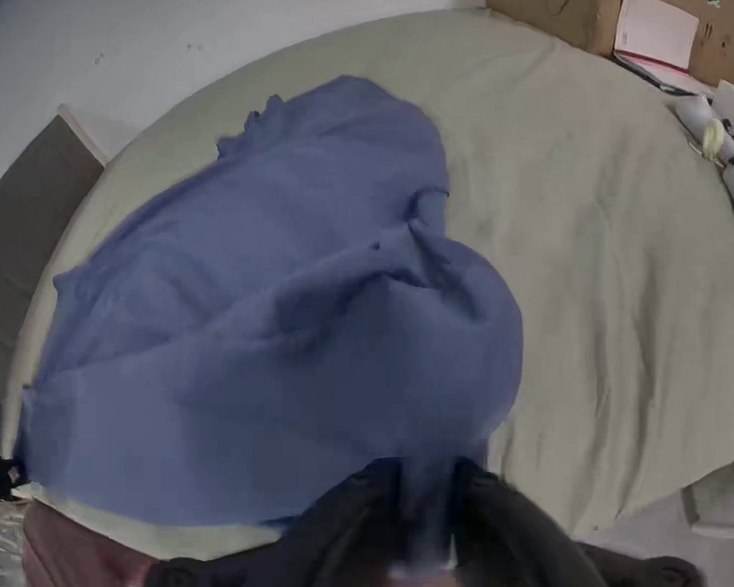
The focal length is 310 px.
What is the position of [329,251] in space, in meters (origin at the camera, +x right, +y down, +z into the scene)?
(-0.024, -0.027, 0.193)

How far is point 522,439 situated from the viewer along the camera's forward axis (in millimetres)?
116

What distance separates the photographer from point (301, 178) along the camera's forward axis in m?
0.243

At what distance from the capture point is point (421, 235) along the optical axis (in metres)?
0.175

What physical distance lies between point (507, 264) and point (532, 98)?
24.0 centimetres

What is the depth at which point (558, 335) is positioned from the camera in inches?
5.32

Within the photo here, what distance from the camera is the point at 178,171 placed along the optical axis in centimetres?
40.1

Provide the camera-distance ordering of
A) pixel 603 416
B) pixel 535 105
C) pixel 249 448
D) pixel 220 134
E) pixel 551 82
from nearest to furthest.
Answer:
pixel 603 416 < pixel 249 448 < pixel 535 105 < pixel 551 82 < pixel 220 134

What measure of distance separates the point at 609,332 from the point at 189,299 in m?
0.278

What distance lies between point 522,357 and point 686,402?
0.101 m

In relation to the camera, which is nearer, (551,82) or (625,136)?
(625,136)

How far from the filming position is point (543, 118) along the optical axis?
0.777ft

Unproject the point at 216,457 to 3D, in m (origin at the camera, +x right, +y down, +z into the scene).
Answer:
(-0.090, 0.088, 0.147)

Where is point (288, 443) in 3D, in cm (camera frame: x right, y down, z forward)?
(-4.2, 7.4, 14.1)

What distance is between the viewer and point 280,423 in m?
0.147

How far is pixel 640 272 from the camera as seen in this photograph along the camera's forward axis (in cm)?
13.7

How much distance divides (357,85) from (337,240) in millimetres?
269

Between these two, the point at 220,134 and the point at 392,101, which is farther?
the point at 220,134

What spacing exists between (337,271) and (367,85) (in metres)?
0.292

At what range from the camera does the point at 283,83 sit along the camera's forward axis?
47.6cm

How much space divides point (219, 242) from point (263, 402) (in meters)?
0.141

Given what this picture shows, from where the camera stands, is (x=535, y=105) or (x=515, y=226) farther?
(x=535, y=105)

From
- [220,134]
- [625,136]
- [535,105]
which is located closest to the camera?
[625,136]
